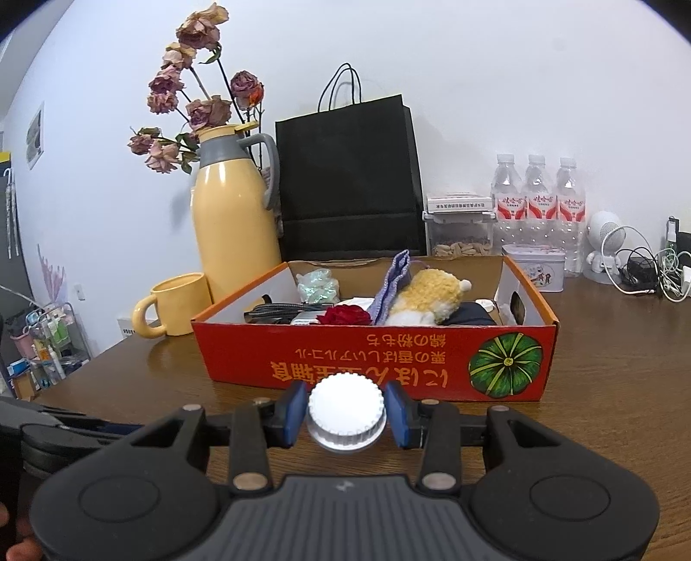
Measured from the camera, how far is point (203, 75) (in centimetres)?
60.9

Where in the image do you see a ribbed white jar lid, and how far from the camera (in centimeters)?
(346, 410), 13.0 centimeters

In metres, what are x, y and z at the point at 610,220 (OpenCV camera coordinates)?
(0.474, -0.163, 0.412)

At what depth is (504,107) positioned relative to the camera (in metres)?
0.458

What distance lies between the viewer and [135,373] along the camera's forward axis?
34.9 centimetres

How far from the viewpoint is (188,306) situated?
44.7cm

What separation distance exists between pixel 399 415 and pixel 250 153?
51.3 centimetres

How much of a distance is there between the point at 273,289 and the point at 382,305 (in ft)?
0.642

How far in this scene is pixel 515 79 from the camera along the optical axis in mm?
424

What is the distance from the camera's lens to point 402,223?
507 mm

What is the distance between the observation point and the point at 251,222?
47.0cm

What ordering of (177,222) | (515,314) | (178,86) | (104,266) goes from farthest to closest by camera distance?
(104,266) → (177,222) → (178,86) → (515,314)

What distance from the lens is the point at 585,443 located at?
0.555ft

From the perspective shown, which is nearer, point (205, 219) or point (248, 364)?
point (248, 364)

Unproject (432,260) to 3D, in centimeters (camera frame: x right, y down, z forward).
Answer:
(11.8, -7.0, 42.5)

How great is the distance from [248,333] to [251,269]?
242mm

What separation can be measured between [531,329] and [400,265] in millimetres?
141

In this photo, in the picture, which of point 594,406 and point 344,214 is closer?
point 594,406

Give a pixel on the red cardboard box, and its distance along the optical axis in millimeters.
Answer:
(371,362), 249 millimeters
